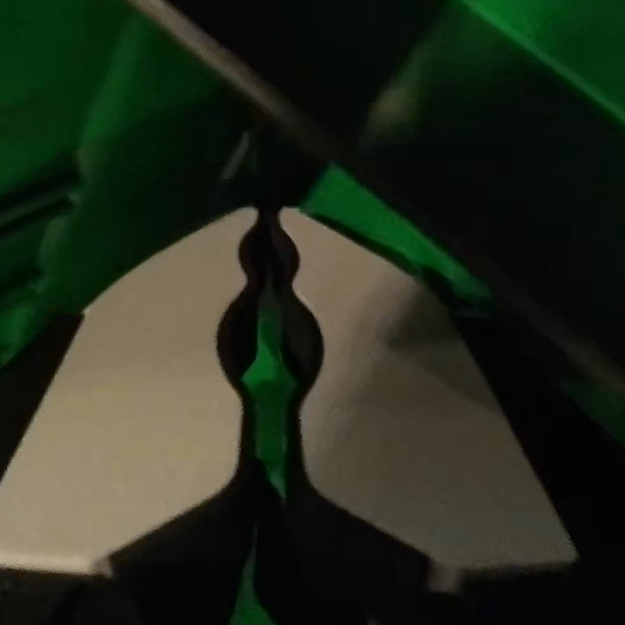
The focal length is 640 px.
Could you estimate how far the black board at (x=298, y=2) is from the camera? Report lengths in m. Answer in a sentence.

From where the picture was taken, the black board at (x=298, y=2) is about 0.075 meters away.

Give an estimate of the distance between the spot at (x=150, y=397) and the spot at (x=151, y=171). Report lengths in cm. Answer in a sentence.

The real-world distance between the spot at (x=150, y=397) and the spot at (x=151, y=171) is approximately 5.3 centimeters.

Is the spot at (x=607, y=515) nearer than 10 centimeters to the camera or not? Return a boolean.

true

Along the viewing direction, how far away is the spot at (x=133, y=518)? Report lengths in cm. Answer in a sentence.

In camera coordinates, the spot at (x=133, y=518) has a depth of 6.8 centimeters.

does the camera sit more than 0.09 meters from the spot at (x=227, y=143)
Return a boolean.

true

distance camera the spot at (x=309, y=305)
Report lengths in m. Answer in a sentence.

From where the picture was taken, the spot at (x=309, y=305) is about 0.099 meters away.

